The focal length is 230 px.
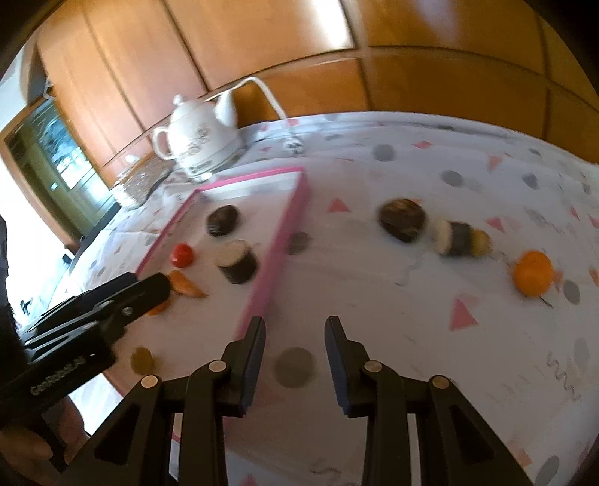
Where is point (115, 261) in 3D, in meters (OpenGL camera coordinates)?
(-0.370, -0.001, -0.369)

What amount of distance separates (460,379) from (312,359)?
10.7 cm

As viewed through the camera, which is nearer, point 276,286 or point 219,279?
point 276,286

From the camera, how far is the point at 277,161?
1.049 feet

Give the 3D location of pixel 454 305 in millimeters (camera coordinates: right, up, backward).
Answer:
(121, -34, -142)

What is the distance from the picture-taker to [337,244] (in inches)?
8.30

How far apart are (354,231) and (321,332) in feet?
0.342

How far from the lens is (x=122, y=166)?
0.847 metres

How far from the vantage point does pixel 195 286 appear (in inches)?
8.52

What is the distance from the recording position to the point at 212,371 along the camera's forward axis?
0.239 ft

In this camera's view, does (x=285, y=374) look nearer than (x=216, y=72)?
Yes

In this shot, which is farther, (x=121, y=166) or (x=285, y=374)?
(x=121, y=166)

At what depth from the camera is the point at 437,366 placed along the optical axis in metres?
0.120

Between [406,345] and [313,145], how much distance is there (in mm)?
351

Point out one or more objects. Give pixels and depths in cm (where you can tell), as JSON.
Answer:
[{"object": "tabletop", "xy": [374, 298], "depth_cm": 16.7}, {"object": "small orange", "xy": [532, 273]}, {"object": "dark round fruit", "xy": [402, 218], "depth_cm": 18.4}]

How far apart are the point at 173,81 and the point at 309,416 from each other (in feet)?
2.456

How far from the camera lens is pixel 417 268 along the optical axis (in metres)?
0.172

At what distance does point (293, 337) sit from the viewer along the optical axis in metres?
0.165
